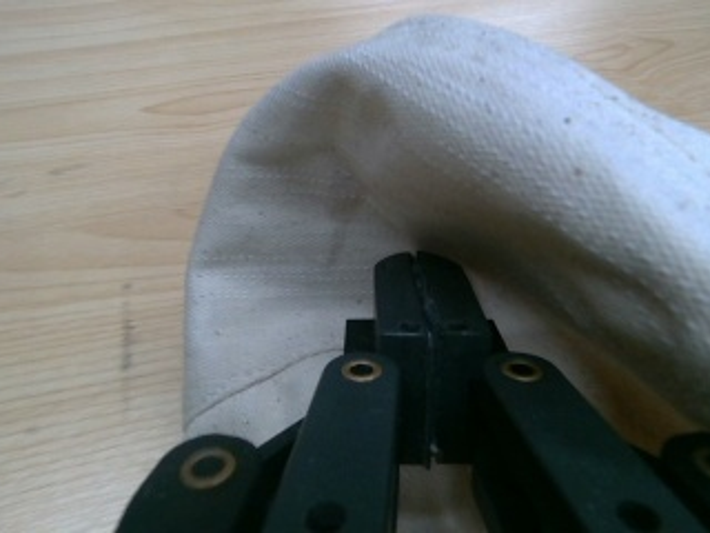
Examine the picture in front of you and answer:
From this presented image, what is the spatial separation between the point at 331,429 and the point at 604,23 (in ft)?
0.881

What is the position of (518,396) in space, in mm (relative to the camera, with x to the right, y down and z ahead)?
(23, 18, 66)

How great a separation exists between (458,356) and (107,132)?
0.167 metres

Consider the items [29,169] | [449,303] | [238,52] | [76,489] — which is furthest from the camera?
[238,52]

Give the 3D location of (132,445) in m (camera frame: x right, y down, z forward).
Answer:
(-0.059, 0.047, 0.127)

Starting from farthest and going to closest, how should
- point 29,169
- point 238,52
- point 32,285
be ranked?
point 238,52 > point 29,169 > point 32,285

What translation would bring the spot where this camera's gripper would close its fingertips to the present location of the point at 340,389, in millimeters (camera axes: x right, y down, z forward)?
(-14, 11, -43)

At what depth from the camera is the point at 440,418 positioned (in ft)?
0.264

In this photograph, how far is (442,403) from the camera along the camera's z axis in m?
0.080

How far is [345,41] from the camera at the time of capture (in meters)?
0.222

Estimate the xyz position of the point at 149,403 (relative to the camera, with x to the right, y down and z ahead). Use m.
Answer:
(-0.057, 0.038, 0.133)

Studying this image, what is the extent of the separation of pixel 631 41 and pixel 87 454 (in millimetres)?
286

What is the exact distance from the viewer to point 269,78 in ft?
0.674

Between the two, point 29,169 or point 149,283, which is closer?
point 149,283

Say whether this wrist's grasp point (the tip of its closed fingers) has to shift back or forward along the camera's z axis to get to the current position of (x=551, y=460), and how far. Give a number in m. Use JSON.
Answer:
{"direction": "back", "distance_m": 0.058}

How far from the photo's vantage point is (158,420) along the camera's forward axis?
0.429ft

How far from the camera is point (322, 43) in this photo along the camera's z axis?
220 mm

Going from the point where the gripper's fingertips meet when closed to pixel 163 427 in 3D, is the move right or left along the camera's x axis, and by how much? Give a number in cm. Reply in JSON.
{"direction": "left", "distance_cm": 6.4}

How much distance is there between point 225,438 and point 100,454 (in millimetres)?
84

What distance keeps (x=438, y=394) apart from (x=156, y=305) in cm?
10.2

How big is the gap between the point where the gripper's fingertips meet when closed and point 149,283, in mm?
87

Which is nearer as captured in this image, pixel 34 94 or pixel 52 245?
pixel 52 245

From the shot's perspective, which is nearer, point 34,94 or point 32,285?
point 32,285

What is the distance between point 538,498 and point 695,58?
0.866ft

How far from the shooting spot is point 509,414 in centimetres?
6.3

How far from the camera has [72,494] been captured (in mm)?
120

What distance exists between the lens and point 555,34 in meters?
0.236
